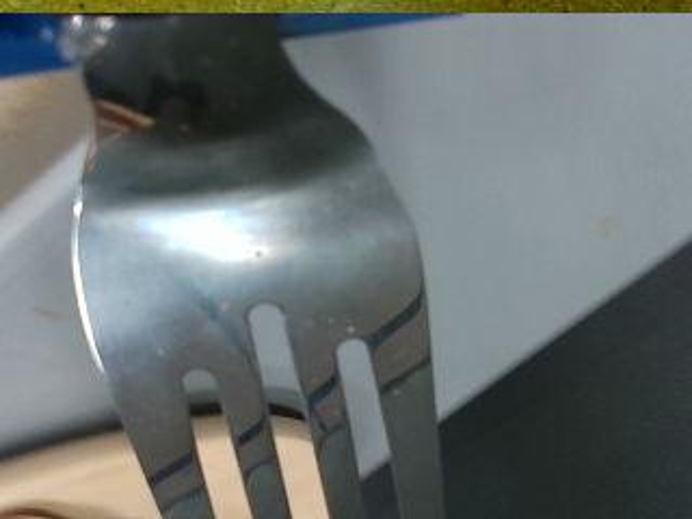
Please report the distance between the lens and the point at x=528, y=156. Round it.
19 cm.
distance the point at x=528, y=156 and the point at x=671, y=107
Round it.
5 cm.
Compute the depth of the point at x=628, y=219 in camera coordinates. Round it.
23 cm.
The point at x=628, y=388 and the point at x=5, y=331: which of them is farther from the lens?
The point at x=628, y=388.
How far away does the point at x=673, y=219 sit from the point where this was shot? Round it.
24 cm.
What depth would a depth sensor at the camera report for the point at x=671, y=107? Round it.
20 cm.
